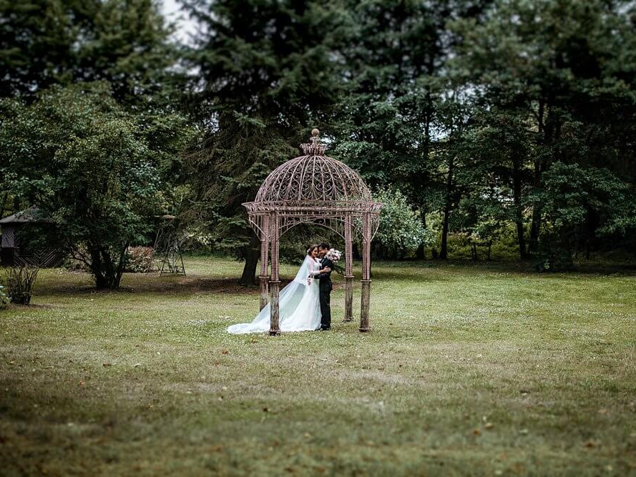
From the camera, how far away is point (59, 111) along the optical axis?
355 inches

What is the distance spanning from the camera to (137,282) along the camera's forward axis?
25.2 m

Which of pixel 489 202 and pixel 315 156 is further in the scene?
pixel 489 202

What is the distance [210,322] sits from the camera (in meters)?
13.8

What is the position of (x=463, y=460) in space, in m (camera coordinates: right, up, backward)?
(1.26, -1.92, -5.08)

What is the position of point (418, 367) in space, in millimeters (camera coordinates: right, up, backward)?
(1534, -1973, -9042)

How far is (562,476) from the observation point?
15.7 feet

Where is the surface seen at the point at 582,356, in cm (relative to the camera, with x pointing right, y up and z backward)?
(458, -204, -1021)

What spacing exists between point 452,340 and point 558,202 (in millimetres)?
15022

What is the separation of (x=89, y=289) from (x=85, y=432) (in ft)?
55.2

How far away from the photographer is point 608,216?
25.0 metres

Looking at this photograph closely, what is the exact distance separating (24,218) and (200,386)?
15.6 meters

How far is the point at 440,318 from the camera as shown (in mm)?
15146

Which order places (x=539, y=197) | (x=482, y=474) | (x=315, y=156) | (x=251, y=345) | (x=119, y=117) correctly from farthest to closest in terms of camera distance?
1. (x=539, y=197)
2. (x=119, y=117)
3. (x=315, y=156)
4. (x=251, y=345)
5. (x=482, y=474)

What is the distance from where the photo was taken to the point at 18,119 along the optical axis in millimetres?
13027

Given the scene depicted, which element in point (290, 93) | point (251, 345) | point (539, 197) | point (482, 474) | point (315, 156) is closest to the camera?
point (482, 474)

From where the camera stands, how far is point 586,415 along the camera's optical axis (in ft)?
21.4

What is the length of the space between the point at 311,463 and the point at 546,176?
21.3m

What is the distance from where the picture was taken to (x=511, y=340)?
469 inches

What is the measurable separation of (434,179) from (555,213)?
27.1ft

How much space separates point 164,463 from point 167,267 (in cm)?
2877

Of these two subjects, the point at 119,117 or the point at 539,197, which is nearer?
the point at 119,117
